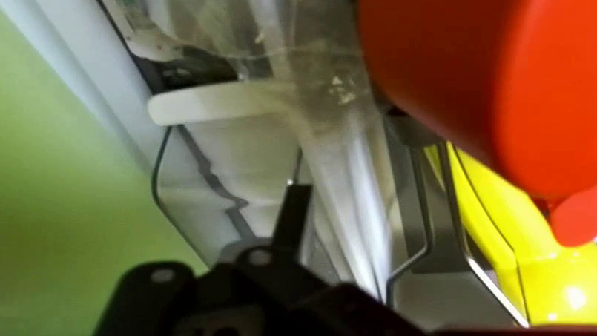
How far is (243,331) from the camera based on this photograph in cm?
11.8

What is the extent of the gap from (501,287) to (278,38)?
0.530ft

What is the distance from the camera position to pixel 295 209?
0.460 feet

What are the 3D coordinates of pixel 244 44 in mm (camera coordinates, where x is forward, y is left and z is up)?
(151, 15, 34)

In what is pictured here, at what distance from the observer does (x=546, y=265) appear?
229mm

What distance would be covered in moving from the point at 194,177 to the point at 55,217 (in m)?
0.056

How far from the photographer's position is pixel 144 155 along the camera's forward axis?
0.705 ft

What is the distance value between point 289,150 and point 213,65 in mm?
45

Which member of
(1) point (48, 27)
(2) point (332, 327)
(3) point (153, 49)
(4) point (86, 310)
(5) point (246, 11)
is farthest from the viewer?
(4) point (86, 310)

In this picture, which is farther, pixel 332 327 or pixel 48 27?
pixel 48 27

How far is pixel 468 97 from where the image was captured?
0.103 m

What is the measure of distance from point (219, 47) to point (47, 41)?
0.193ft

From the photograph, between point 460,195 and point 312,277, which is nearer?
point 312,277

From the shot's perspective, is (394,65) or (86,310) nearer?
(394,65)

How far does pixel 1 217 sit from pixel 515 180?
0.660ft

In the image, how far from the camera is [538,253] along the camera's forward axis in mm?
227

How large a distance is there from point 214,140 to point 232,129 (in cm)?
1.2

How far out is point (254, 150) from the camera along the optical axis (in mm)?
223

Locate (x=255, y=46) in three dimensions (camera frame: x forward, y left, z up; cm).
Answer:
(15.1, 1.2, 3.4)

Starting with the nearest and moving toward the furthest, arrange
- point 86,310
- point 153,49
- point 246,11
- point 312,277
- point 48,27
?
1. point 312,277
2. point 246,11
3. point 48,27
4. point 153,49
5. point 86,310

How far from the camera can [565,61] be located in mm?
98

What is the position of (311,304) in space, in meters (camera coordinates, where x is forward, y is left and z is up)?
(0.094, -0.002, -0.023)

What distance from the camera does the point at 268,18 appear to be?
143 mm
